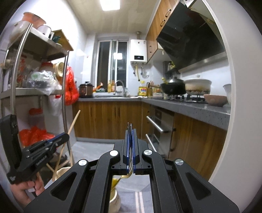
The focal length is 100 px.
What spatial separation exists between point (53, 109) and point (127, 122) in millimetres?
1125

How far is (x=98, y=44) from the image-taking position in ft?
6.78

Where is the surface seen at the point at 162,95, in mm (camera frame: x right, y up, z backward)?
(503, 199, -1577)

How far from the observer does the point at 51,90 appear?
548mm

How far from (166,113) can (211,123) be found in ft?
1.42

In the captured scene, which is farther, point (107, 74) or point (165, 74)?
point (107, 74)

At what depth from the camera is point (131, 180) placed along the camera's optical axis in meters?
0.84

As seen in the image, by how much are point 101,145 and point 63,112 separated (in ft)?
3.36

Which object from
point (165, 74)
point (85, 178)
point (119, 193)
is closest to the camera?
point (85, 178)

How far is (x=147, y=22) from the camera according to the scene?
1.49 m

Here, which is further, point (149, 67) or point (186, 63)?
point (149, 67)

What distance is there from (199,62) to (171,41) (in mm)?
440

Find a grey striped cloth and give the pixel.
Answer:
(139, 199)

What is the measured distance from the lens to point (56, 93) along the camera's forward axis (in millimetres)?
627

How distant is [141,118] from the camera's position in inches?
64.11

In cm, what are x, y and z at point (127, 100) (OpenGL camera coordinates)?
(-6.4, 12.7, -156.6)

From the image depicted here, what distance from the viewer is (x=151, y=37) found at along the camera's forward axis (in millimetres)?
1472

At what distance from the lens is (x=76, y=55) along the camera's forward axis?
151.3cm
